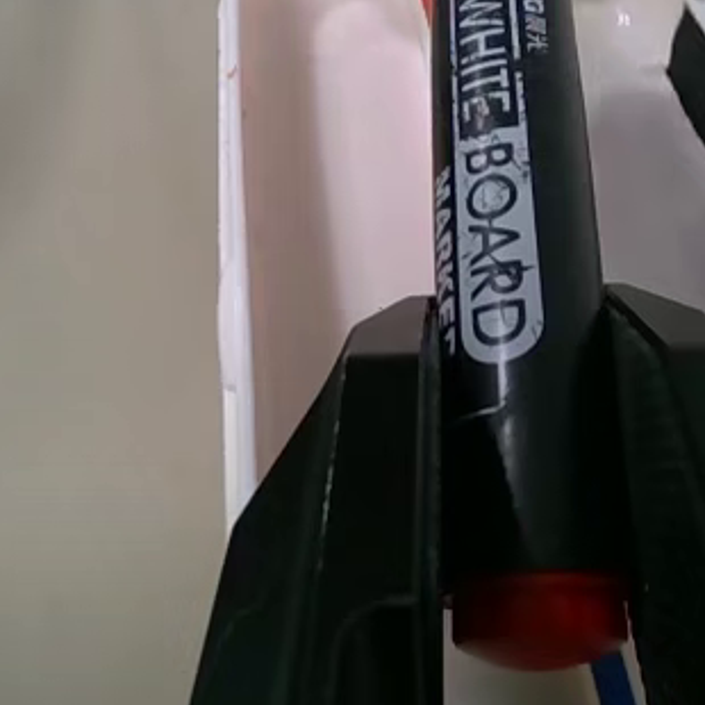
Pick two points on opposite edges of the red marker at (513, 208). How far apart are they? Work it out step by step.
Actual size ≈ 1.7 cm
Endpoints: (434, 213), (595, 204)
Size in pixels = √((595 - 434)² + (213 - 204)²) = 161 px
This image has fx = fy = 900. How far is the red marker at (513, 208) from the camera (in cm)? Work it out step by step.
Depth = focal length · actual size / size in pixels = 900 · 1.7 / 161 = 9.5 cm
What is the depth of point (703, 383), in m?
0.07
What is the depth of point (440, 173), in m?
0.10
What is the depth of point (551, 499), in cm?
7.9
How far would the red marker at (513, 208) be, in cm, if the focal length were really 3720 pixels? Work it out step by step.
Depth = focal length · actual size / size in pixels = 3720 · 1.7 / 161 = 39.3 cm
